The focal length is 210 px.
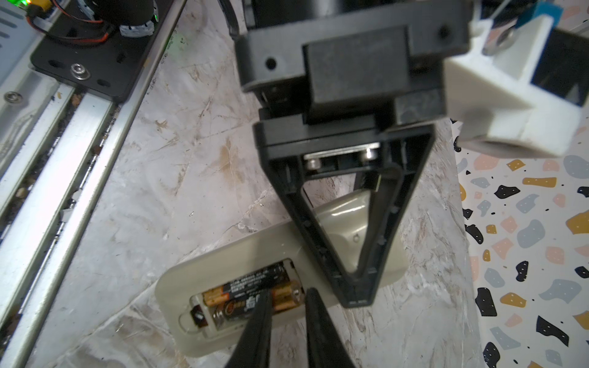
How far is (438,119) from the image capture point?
0.226ft

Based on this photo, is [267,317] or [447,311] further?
[447,311]

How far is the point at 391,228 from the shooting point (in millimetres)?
90

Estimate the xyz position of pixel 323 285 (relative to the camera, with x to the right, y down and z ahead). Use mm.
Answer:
(17, 49, 105)

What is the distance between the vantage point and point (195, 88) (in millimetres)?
260

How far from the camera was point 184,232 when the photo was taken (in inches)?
8.57

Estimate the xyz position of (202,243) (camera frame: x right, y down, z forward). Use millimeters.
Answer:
(-95, 63, 223)

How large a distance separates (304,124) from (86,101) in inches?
9.76

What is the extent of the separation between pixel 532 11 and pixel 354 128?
3.84 inches

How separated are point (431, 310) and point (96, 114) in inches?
22.45

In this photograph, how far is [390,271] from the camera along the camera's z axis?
0.104m

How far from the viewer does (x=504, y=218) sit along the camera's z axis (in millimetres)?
499

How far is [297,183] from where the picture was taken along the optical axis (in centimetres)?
8.2

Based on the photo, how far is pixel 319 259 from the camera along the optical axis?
9.4 centimetres

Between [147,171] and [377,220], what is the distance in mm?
224

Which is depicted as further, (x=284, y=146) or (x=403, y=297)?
(x=403, y=297)
